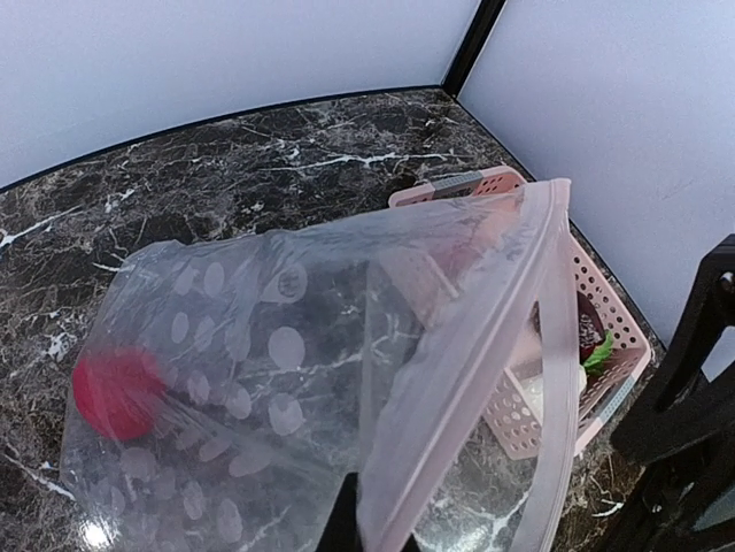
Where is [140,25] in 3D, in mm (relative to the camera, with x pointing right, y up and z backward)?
(-255, 295, -349)

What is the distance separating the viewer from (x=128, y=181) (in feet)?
1.340

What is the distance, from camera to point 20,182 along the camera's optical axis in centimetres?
36.5

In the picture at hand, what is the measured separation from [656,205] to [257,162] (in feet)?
1.980

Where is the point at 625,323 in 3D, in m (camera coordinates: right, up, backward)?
(0.310, -0.054, -0.383)

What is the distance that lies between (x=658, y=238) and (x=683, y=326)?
0.578 metres

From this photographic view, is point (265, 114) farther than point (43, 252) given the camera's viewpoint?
Yes

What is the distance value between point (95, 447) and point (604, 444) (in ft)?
1.731

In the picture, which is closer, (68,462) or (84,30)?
(68,462)

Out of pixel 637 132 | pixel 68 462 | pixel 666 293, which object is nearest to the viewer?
pixel 68 462

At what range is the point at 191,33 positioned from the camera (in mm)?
397

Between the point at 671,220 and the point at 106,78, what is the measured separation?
2.717ft

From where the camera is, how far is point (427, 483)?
7.0 centimetres

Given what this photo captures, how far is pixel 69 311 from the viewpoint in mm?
313

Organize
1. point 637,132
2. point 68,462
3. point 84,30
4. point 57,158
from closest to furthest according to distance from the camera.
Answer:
point 68,462 → point 84,30 → point 57,158 → point 637,132

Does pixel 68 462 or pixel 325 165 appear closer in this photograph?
pixel 68 462

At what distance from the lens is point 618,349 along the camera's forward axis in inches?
15.72

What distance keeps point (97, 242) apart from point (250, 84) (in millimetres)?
315

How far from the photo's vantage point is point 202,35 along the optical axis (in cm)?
40.8

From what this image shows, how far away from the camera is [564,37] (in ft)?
1.712

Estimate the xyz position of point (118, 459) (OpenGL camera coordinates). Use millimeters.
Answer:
(-187, -142, -246)

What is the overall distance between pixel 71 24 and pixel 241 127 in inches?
10.64

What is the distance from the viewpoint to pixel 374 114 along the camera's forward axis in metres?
0.588
